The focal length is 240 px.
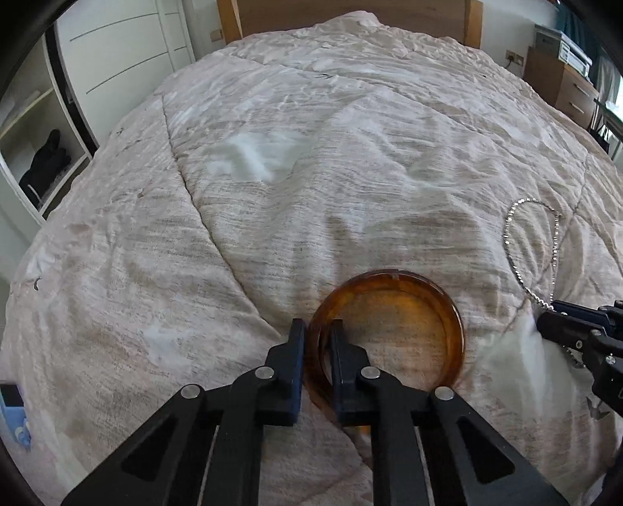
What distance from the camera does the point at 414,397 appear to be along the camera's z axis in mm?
64

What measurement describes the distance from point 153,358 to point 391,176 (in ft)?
0.59

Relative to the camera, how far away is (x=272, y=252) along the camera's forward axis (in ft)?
0.42

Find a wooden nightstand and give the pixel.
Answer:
(564, 85)

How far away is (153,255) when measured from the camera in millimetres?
136

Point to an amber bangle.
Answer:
(393,277)

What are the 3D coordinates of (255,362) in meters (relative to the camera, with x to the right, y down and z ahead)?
(-0.027, 0.043, 0.096)

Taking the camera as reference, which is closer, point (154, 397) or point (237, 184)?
point (154, 397)

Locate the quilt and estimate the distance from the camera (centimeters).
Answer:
(311,175), 16.0 centimeters

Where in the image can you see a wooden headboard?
[389,9]

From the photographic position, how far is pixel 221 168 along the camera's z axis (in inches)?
7.10

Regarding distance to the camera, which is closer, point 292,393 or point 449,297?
point 292,393

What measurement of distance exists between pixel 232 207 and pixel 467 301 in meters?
0.15

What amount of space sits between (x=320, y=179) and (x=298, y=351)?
0.11m

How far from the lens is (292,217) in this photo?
5.55 inches

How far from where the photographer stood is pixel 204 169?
0.605ft

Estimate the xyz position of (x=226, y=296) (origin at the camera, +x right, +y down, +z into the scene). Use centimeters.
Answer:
(-4.6, 1.6, 11.6)

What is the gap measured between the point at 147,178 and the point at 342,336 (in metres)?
0.26

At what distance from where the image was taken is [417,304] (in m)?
0.11

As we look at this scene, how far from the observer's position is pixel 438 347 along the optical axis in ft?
0.31

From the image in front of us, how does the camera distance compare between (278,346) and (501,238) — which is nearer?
(278,346)
